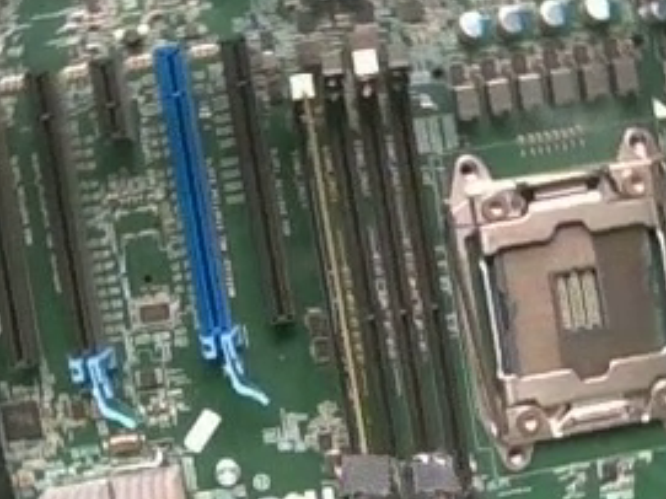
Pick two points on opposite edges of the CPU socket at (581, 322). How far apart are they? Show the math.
Actual span: about 8.5 cm
Edge pixels: (556, 173), (599, 430)
Span in pixels = sqrt((599 - 556)^2 + (430 - 173)^2) = 261 px
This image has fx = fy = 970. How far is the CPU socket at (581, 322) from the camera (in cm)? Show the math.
Distance = focal length * actual span / span in pixels = 970 * 8.5 / 261 = 31.6 cm
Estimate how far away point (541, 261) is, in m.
0.317
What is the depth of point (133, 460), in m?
0.313
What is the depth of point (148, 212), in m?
0.313
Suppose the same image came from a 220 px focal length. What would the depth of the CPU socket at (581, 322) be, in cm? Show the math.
Distance = focal length * actual span / span in pixels = 220 * 8.5 / 261 = 7.2 cm
